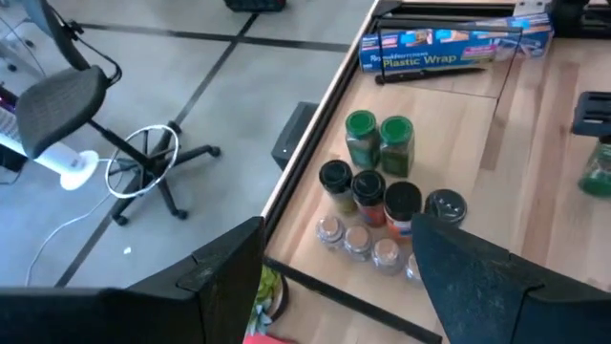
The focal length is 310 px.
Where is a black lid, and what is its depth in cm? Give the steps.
Position in the image: (402, 196)
Opposite edges: (402, 182), (402, 220)
Apparent size = 220 - 182 = 38 px
Real size: about 4.6 cm
Depth = focal length * real size / apparent size = 310 * 4.6 / 38 = 37.5 cm
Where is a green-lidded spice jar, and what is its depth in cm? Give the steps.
Position in the image: (395, 128)
Opposite edges: (380, 146), (413, 146)
Apparent size = 413 - 380 = 33 px
Real size: about 4.6 cm
Depth = focal length * real size / apparent size = 310 * 4.6 / 33 = 43.2 cm
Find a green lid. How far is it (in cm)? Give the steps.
Position in the image: (361, 118)
Opposite edges: (346, 130), (373, 116)
Apparent size = sqrt((373 - 346)^2 + (130 - 116)^2) = 30 px
Real size: about 4.2 cm
Depth = focal length * real size / apparent size = 310 * 4.2 / 30 = 43.4 cm
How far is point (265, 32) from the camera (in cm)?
228.3
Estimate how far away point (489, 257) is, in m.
0.071
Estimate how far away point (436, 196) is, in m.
0.355
